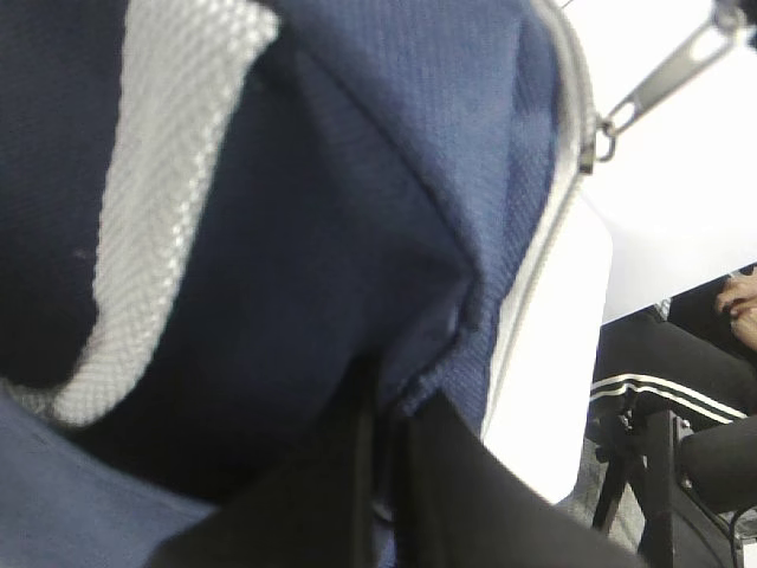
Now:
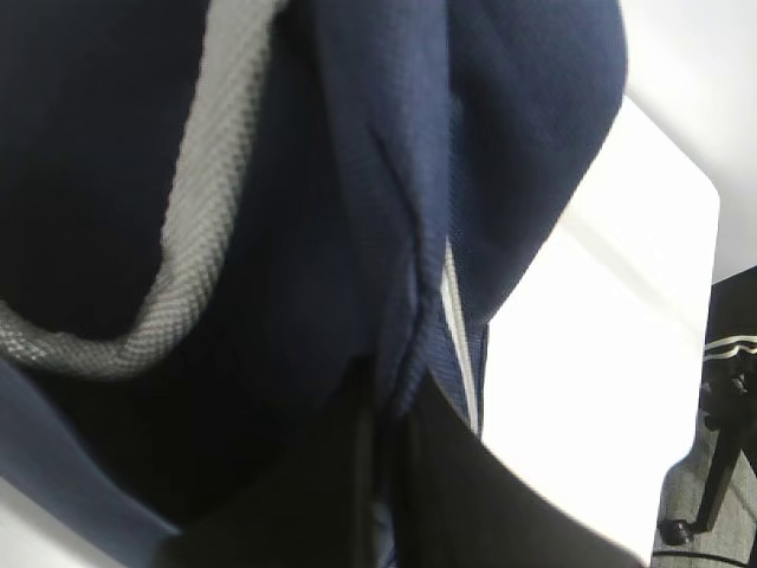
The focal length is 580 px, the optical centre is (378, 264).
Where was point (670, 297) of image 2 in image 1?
[563, 337]
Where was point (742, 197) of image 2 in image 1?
[632, 245]
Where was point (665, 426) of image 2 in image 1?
[554, 462]
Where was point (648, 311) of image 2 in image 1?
[543, 350]
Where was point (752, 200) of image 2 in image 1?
[641, 249]
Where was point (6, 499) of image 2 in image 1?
out of view
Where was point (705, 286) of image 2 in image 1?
[596, 328]
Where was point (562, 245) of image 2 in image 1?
hidden
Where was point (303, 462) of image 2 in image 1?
on the gripper
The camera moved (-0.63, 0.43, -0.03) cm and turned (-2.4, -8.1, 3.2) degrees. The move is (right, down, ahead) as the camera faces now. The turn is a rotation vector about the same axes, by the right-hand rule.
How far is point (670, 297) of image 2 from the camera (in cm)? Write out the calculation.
Same point in image 1: (563, 337)
Lens distortion: small
Corrected for the turn = (563, 337) rotated by (2.4, 8.1, -3.2) degrees = (661, 303)
Shift in x = 661 - 670 = -9 px, too small to triangulate
Depth ≈ 49.3 cm
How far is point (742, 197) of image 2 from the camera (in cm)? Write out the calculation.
Same point in image 1: (632, 245)
Lens distortion: small
Corrected for the turn = (632, 245) rotated by (2.4, 8.1, -3.2) degrees = (735, 200)
Shift in x = 735 - 742 = -7 px, too small to triangulate
Depth ≈ 66.8 cm
